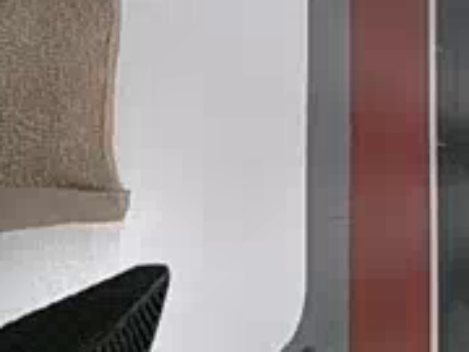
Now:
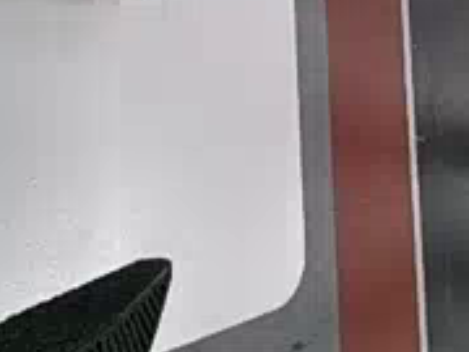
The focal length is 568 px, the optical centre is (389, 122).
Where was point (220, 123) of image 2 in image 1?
[214, 149]
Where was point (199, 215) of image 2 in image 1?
[185, 250]
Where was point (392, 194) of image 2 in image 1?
[409, 199]
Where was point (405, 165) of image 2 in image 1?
[424, 170]
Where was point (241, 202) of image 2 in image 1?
[234, 234]
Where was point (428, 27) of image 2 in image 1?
[455, 31]
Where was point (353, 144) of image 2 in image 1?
[372, 147]
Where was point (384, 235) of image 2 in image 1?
[399, 241]
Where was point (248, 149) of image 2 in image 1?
[246, 176]
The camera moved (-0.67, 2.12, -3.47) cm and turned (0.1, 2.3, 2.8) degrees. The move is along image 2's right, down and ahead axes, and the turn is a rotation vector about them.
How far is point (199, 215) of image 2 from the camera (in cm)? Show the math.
In image 1: (185, 250)
Lens distortion: small
Without the rotation = (185, 250) rotated by (-0.1, -2.3, -2.8) degrees = (165, 264)
Parallax in y = 264 - 215 = 49 px
Pixels from centre = 264 - 122 = 142 px
Depth = (focal length * move down - pixels from centre * move ahead) / parallax = (568 * 2.12 - 142 * (-3.47)) / 49 = (1204.16 - (-492.74)) / 49 = 1696.9 / 49 = 34.6 cm
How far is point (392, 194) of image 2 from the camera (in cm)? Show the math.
In image 1: (409, 199)
Lens distortion: small
Without the rotation = (409, 199) rotated by (-0.1, -2.3, -2.8) degrees = (390, 199)
Parallax in y = 199 - 194 = 5 px, too small to triangulate
Depth by eye ≈ 271.8 cm
